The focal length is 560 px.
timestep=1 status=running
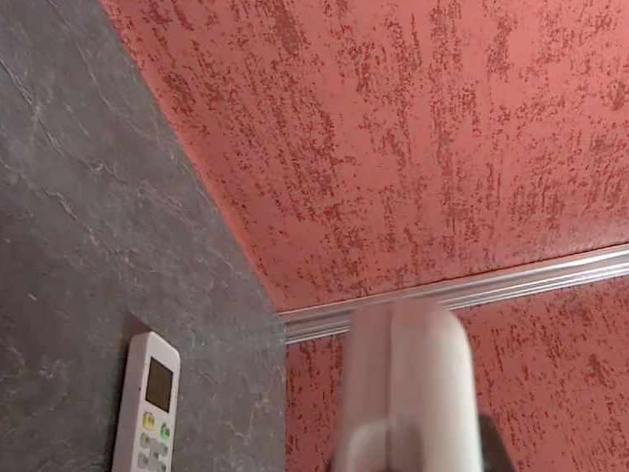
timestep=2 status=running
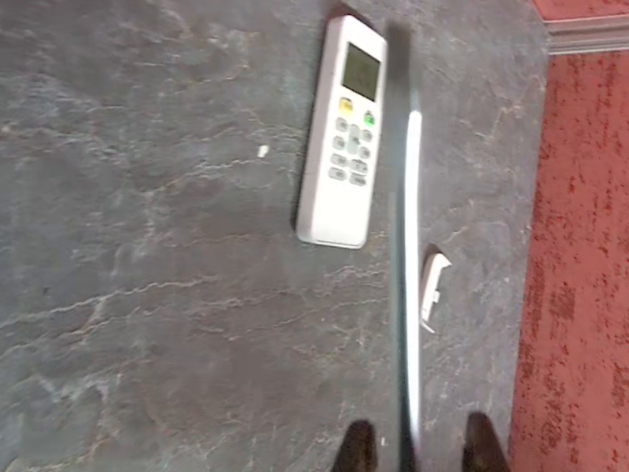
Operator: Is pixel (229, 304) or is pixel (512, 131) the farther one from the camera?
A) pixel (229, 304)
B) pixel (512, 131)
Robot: B)
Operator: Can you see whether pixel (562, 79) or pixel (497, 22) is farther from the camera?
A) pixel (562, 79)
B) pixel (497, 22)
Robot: A)
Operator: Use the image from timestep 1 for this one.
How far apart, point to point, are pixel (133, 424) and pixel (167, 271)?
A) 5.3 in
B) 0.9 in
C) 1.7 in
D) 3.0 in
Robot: A)
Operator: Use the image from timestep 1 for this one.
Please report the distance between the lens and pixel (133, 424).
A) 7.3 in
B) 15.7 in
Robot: B)
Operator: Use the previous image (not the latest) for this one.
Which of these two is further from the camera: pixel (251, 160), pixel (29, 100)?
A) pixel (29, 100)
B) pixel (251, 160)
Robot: B)
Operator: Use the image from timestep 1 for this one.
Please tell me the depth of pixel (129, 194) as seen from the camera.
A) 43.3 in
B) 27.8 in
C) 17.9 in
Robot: C)
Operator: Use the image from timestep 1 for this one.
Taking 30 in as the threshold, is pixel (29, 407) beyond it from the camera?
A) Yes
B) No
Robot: B)
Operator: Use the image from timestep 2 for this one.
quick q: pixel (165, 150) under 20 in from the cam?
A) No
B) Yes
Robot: B)
